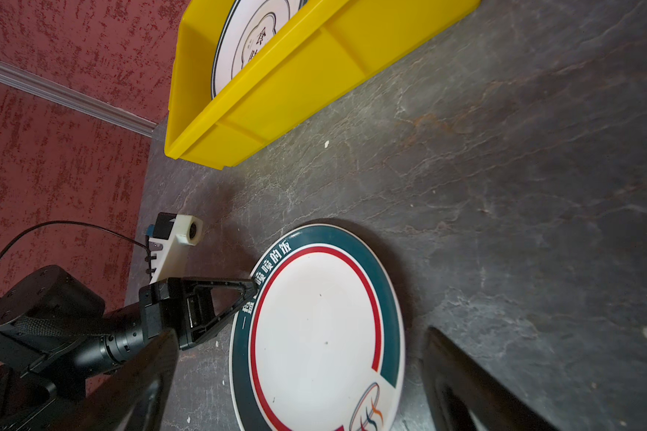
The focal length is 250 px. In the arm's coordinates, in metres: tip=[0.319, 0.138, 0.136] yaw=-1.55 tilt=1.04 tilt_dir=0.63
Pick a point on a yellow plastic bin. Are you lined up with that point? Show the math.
Yellow plastic bin: at (357, 28)
Spot straight below the gripper: (416, 323)
Offset right in the image ≈ 0.009 m (measured in the arm's xy plane; from this camera angle, the point appears left of the landing spot)
Offset up in the image ≈ 0.197 m
Image right, in the arm's axes = (cos(yaw), sin(yaw)) = (cos(-1.55), sin(-1.55)) = (0.021, -1.000)
Image up, in the arm's axes = (-sin(yaw), cos(yaw)) = (1.000, 0.021)
Move = offset right × image right + offset up × image up = 0.009 × (0.021, -1.000) + 0.197 × (1.000, 0.021) = (0.197, -0.005) m
Goal = tip + move = (0.319, 0.138) + (0.197, -0.005) = (0.516, 0.133) m
Length of the move = √(0.197² + (-0.005)²) = 0.197 m
Lined up (within 0.02 m)? 0.197 ≥ 0.02, so no
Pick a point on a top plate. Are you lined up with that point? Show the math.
Top plate: at (317, 339)
Spot straight below the gripper: (416, 323)
Offset right in the image ≈ -0.086 m
Offset up in the image ≈ -0.018 m
Image right, in the arm's axes = (cos(yaw), sin(yaw)) = (cos(-1.55), sin(-1.55)) = (0.021, -1.000)
Image up, in the arm's axes = (-sin(yaw), cos(yaw)) = (1.000, 0.021)
Move = offset right × image right + offset up × image up = -0.086 × (0.021, -1.000) + (-0.018) × (1.000, 0.021) = (-0.020, 0.086) m
Goal = tip + move = (0.319, 0.138) + (-0.020, 0.086) = (0.299, 0.224) m
Length of the move = √((-0.020)² + 0.086²) = 0.088 m
Lined up (within 0.02 m)? 0.088 ≥ 0.02, so no
